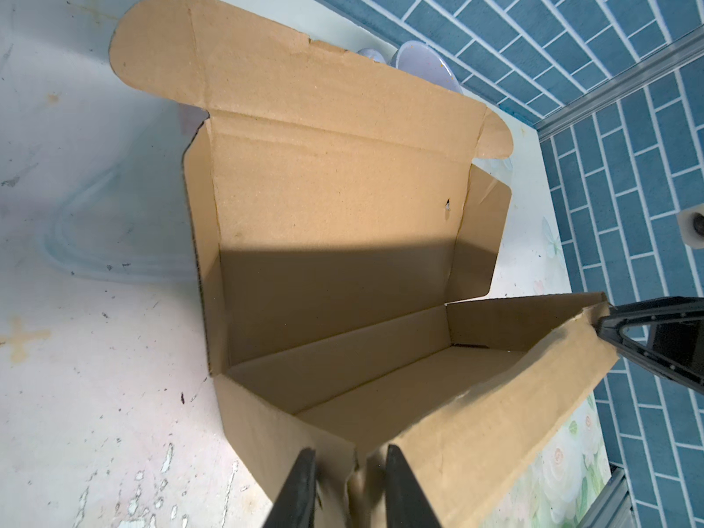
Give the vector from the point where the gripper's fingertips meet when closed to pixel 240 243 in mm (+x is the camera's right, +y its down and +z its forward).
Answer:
(-79, -69, 121)

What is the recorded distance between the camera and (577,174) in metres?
0.703

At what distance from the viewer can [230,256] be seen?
210mm

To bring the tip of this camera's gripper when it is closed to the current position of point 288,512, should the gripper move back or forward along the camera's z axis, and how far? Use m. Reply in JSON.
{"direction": "back", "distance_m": 0.028}

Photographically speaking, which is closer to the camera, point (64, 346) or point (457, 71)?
point (64, 346)

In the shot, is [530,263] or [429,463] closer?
[429,463]

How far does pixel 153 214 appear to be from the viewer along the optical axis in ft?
0.699

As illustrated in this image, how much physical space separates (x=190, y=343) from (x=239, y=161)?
0.407ft

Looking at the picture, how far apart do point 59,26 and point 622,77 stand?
882 millimetres

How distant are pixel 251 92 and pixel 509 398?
21.2 centimetres

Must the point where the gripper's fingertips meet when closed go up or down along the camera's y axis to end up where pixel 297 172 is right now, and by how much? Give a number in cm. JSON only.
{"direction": "up", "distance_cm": 11.9}

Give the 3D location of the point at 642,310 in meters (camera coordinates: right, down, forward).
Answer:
(0.219, 0.033, 0.224)

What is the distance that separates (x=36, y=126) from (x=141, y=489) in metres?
0.223

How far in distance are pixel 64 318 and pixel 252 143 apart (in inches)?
5.95

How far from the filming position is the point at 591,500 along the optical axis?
517 mm

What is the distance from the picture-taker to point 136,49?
0.147 meters

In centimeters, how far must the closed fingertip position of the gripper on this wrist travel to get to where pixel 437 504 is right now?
4.1

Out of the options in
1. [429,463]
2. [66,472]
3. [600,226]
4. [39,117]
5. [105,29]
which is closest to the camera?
[429,463]

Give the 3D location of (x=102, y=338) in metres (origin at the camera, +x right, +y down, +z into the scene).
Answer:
(-0.158, 0.044, 0.182)

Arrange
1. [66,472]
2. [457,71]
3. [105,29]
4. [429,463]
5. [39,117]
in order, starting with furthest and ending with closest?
[457,71] → [105,29] → [39,117] → [66,472] → [429,463]

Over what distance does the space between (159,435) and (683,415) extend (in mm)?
850

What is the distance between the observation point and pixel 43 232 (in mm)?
178

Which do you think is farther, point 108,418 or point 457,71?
point 457,71

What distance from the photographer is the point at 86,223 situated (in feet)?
0.626

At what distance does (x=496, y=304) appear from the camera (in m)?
0.306

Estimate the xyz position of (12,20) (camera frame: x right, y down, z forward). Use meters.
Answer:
(-0.214, -0.144, 0.194)

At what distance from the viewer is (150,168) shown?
0.718 ft
